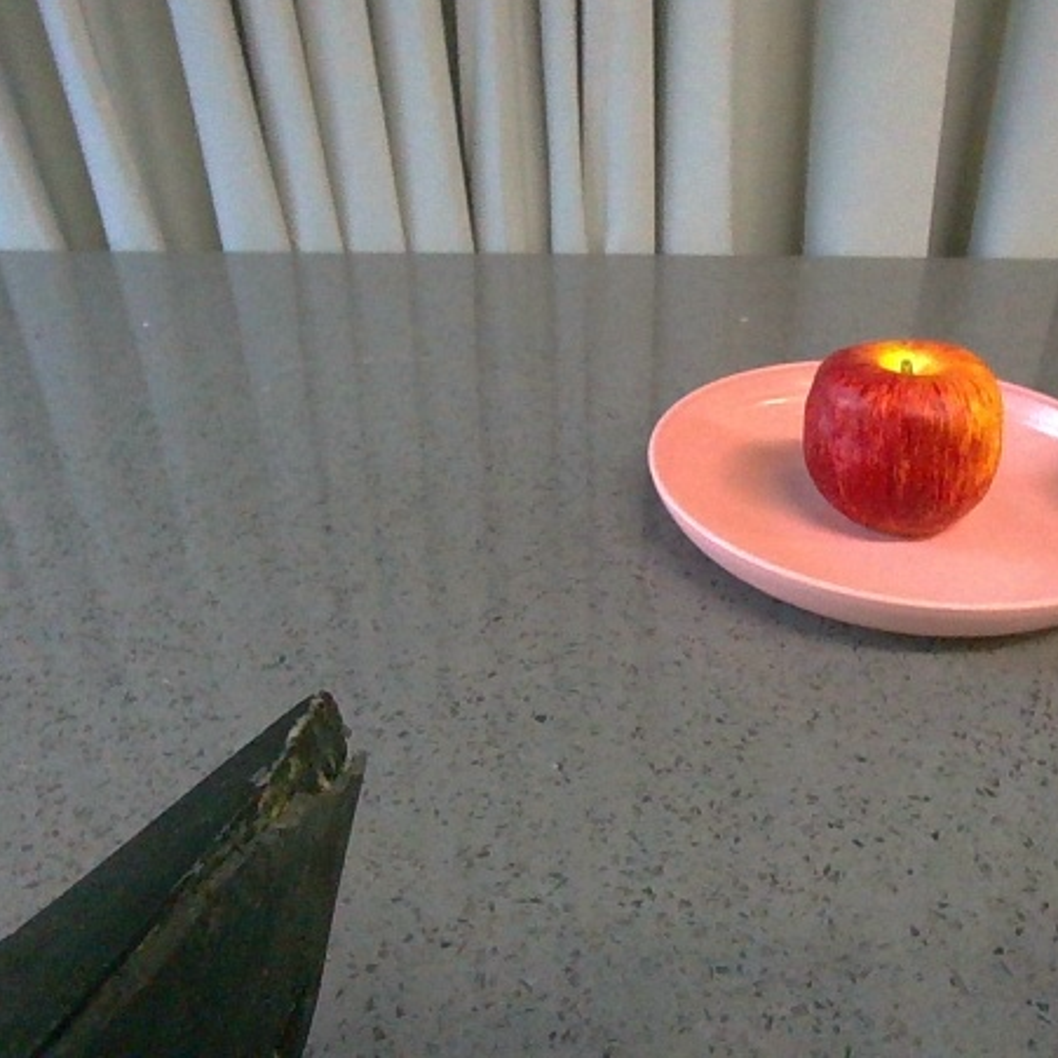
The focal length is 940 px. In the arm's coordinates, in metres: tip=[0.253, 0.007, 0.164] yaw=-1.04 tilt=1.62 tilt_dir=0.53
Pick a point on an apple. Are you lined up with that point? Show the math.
Apple: pixel (906, 435)
Where the gripper would land, going straight down: below the picture
Error right in the picture ≈ 0.084 m
Error up in the picture ≈ 0.208 m
Picture right, in the arm's axes = (cos(yaw), sin(yaw)) = (cos(-1.04), sin(-1.04)) = (0.506, -0.862)
Picture up, in the arm's axes = (-sin(yaw), cos(yaw)) = (0.862, 0.506)
Move = error right × picture right + error up × picture up = 0.084 × (0.506, -0.862) + 0.208 × (0.862, 0.506) = (0.222, 0.033) m
New position = tip + move = (0.253, 0.007) + (0.222, 0.033) = (0.475, 0.040) m
Length of the move = √(0.222² + 0.033²) = 0.224 m
Lined up (within 0.02 m)? 0.224 ≥ 0.02, so no
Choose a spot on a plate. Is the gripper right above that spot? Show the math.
Plate: pixel (754, 507)
Where the gripper would land, going straight down: below the picture
Error right in the picture ≈ 0.041 m
Error up in the picture ≈ 0.246 m
Picture right, in the arm's axes = (cos(yaw), sin(yaw)) = (cos(-1.04), sin(-1.04)) = (0.506, -0.862)
Picture up, in the arm's axes = (-sin(yaw), cos(yaw)) = (0.862, 0.506)
Move = error right × picture right + error up × picture up = 0.041 × (0.506, -0.862) + 0.246 × (0.862, 0.506) = (0.233, 0.089) m
New position = tip + move = (0.253, 0.007) + (0.233, 0.089) = (0.486, 0.096) m
Length of the move = √(0.233² + 0.089²) = 0.249 m
Lined up (within 0.02 m)? 0.249 ≥ 0.02, so no
